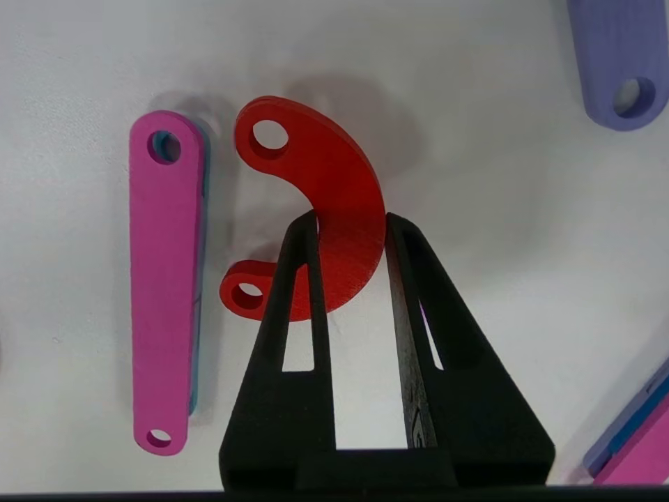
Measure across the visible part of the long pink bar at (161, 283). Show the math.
Actual size ≈ 2.1 cm
Edge pixels: (131, 283), (195, 283)
Size in the image = 195 − 131 = 64 px
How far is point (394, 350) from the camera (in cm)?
16.0
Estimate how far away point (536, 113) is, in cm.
12.3
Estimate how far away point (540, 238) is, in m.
0.138
